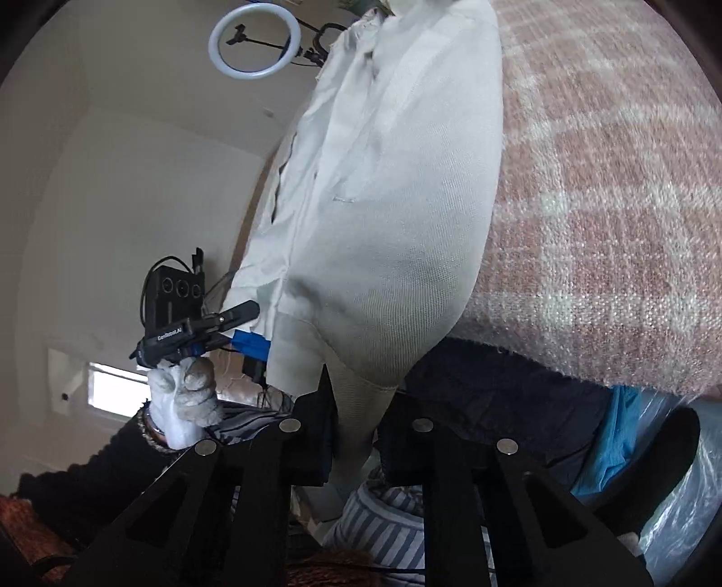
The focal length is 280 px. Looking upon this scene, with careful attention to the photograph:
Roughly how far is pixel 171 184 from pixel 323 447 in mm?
2635

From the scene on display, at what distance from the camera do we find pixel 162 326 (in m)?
0.261

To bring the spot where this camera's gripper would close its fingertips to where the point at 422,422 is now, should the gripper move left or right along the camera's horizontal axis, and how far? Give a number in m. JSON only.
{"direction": "right", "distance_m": 0.020}

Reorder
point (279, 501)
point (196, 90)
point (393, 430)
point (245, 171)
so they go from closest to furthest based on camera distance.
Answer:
point (279, 501) < point (393, 430) < point (196, 90) < point (245, 171)

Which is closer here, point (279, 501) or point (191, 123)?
point (279, 501)

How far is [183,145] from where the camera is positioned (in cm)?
185.7

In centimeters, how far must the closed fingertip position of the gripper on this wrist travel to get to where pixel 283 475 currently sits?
7.1

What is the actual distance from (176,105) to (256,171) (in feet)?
3.533

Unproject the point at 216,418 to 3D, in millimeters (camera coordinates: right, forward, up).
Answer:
(-188, 317, -160)

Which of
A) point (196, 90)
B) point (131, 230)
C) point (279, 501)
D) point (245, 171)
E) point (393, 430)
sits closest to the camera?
point (279, 501)

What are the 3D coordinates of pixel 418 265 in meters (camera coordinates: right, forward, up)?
(0.023, 0.099, 0.012)

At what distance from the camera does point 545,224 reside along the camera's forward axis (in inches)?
3.83

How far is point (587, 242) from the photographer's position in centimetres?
8.1

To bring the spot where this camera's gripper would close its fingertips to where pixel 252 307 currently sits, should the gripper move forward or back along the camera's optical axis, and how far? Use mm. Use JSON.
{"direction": "forward", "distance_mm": 140}

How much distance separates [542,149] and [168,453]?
0.524 metres

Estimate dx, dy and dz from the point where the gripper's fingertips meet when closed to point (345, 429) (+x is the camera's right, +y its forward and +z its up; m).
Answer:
(-0.004, -0.040, -0.008)

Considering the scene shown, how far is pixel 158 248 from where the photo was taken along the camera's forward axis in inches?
75.46

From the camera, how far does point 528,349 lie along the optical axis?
107 mm

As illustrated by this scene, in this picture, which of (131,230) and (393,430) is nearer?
(393,430)

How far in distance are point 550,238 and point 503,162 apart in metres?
0.053

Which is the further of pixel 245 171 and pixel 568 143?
pixel 245 171

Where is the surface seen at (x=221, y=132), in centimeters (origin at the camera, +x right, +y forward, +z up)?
(-120.5, 195.0, 150.6)

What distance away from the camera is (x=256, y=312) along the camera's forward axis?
27.0 centimetres

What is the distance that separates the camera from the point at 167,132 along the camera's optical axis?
5.646 ft

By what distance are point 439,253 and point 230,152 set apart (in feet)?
9.018

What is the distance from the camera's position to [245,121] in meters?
1.833

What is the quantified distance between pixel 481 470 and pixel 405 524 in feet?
1.135
